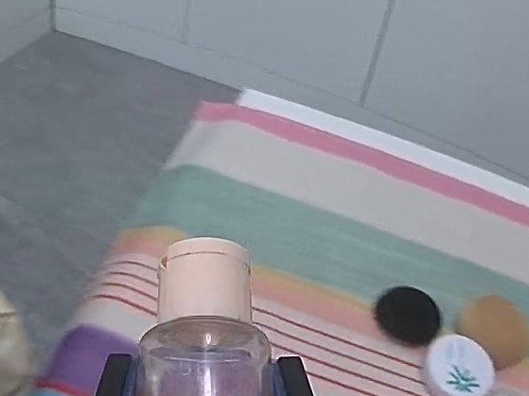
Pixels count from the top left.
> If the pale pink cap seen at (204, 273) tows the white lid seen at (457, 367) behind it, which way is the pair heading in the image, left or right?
left
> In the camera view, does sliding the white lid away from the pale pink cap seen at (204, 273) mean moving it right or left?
right
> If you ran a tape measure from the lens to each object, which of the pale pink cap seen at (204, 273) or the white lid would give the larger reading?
the white lid
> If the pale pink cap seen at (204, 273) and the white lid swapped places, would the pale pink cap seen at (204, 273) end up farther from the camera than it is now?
yes
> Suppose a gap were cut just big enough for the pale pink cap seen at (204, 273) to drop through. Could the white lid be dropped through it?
no
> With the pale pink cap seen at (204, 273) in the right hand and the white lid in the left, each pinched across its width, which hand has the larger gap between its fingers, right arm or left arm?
left arm
